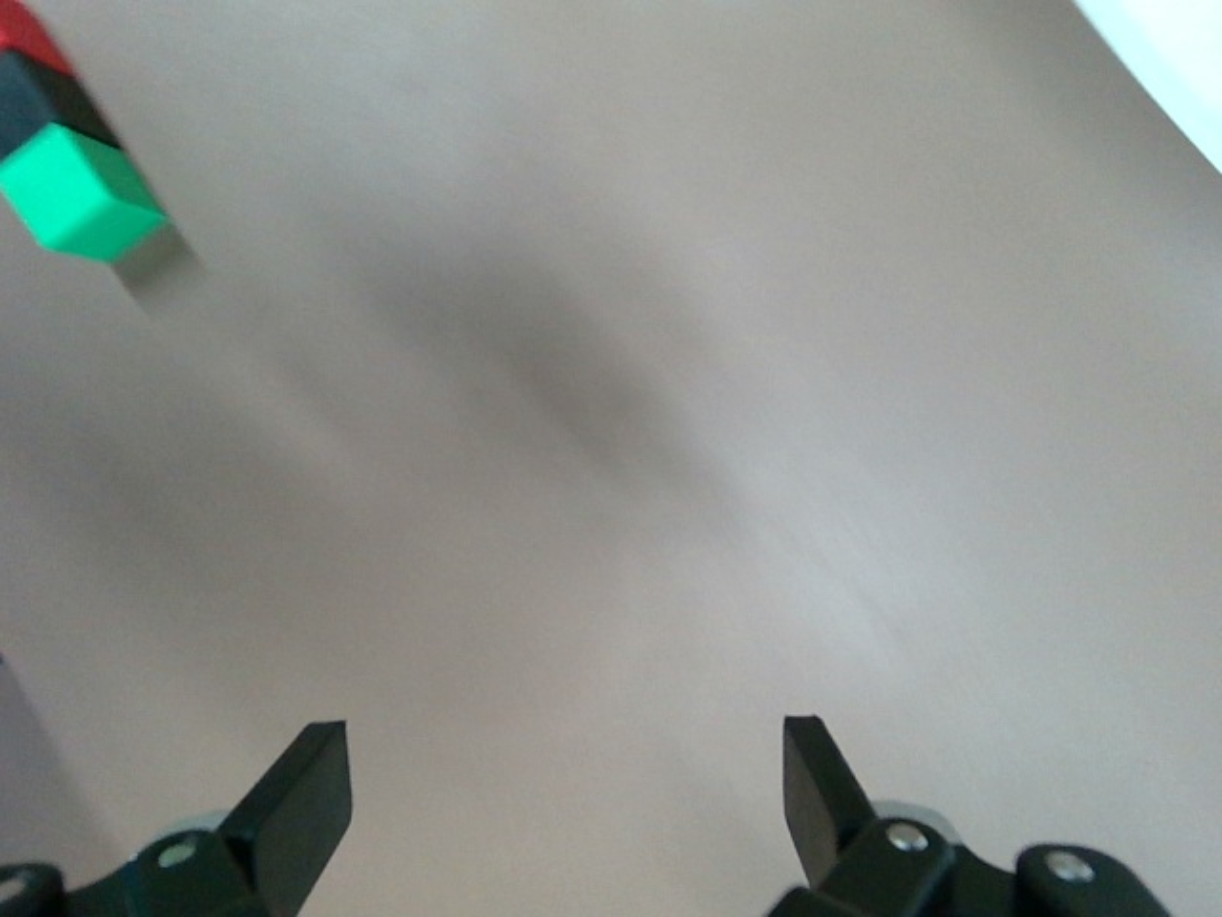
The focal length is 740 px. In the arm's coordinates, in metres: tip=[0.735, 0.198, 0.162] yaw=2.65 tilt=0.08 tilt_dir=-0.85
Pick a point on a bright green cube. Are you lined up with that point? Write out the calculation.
Bright green cube: pixel (79, 191)
Where the gripper would land: (617, 565)
Error right in the image ≈ -0.209 m
Error up in the image ≈ 0.157 m
Image right, in the arm's axes = (cos(yaw), sin(yaw)) = (cos(2.65), sin(2.65)) = (-0.882, 0.472)
Image up, in the arm's axes = (-sin(yaw), cos(yaw)) = (-0.472, -0.882)
Move = error right · image right + error up · image up = -0.209 · (-0.882, 0.472) + 0.157 · (-0.472, -0.882) = (0.110, -0.237) m
Goal = tip + move = (0.735, 0.198) + (0.110, -0.237) = (0.845, -0.039) m
Length of the move = √(0.110² + (-0.237)²) = 0.261 m
Lined up (within 0.02 m)? 0.261 ≥ 0.02, so no
